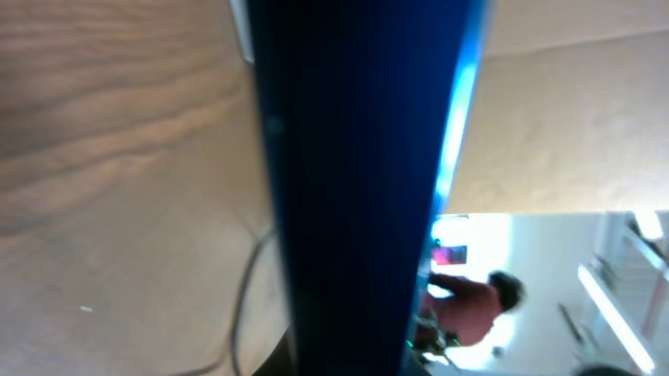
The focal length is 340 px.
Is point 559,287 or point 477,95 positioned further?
point 559,287

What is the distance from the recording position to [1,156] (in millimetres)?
151

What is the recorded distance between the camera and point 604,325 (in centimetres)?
315.9

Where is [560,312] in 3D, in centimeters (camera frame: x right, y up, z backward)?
(217.7, -121.1, -327.2)

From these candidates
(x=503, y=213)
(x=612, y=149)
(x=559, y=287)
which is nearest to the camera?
(x=612, y=149)

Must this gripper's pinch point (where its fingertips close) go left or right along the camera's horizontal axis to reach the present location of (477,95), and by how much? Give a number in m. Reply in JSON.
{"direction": "right", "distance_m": 0.325}

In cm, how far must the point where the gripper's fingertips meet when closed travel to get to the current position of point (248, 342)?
29.4

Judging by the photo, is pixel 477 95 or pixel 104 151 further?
pixel 477 95

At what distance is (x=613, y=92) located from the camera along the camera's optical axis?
0.699 m

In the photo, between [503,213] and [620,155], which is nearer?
[620,155]

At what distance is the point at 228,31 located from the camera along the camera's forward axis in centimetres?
35.0

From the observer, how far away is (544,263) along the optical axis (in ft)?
10.383

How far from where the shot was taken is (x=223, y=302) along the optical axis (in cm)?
30.8

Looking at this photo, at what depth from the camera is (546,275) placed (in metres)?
3.190

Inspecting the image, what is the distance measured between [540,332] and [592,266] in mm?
805

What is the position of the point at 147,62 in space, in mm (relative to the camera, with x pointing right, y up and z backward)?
(-134, 90, -239)

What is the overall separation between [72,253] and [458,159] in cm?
83.4

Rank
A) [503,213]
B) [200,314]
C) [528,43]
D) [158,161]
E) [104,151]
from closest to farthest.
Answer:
[104,151] → [158,161] → [200,314] → [528,43] → [503,213]

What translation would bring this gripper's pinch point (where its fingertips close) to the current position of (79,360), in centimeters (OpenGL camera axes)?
(-13.5, -5.8, -8.2)

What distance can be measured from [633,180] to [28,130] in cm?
102.5

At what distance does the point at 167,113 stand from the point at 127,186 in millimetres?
69

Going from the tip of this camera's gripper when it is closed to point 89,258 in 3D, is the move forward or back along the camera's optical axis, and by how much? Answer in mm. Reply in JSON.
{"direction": "forward", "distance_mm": 92}

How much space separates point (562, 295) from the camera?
3.232 m

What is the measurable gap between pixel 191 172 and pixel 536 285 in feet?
12.071

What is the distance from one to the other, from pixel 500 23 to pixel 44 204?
80.1 centimetres

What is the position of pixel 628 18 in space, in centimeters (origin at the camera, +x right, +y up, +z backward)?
(55.2, 32.2, -63.7)

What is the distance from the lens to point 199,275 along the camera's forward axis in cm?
27.8
